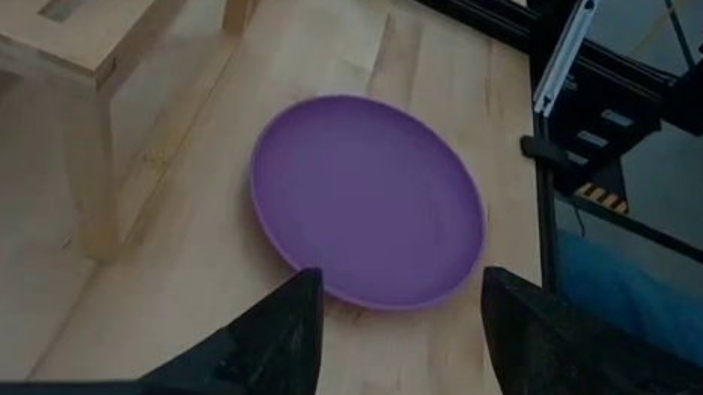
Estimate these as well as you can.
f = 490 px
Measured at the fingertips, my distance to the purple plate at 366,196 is 11.8 inches.
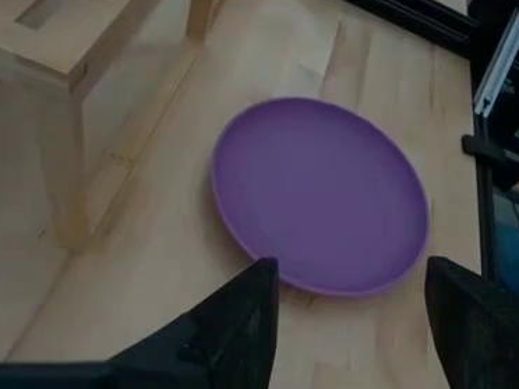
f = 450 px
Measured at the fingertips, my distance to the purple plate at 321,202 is 11.6 inches.
